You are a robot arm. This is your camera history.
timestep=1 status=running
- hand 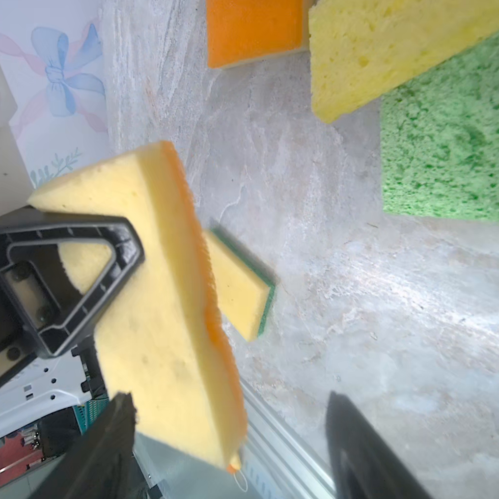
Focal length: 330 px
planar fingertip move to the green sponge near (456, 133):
122 millimeters to the right and 49 millimeters up
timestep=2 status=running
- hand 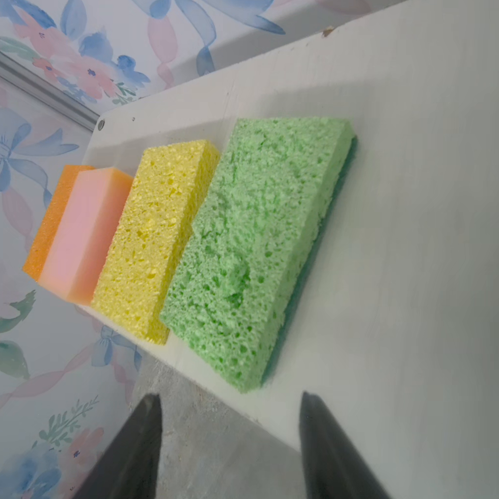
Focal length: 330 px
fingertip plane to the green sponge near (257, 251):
66 millimeters
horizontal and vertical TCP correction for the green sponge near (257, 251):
14 millimeters to the right and 10 millimeters up
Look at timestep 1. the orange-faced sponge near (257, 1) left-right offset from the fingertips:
26 millimeters to the right
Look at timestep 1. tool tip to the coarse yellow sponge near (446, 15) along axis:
105 millimeters
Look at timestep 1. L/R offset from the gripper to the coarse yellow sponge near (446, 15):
98 millimeters to the right
